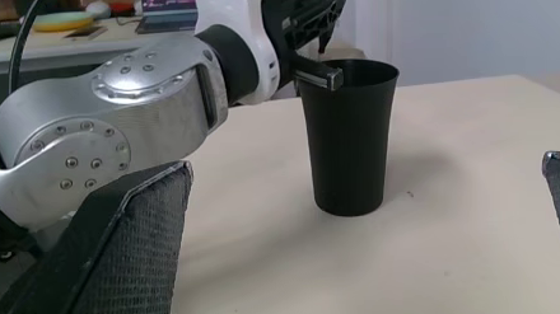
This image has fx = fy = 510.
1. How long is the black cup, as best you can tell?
12.8 centimeters.
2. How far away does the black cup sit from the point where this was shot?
Around 37.4 centimeters.
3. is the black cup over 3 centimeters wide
yes
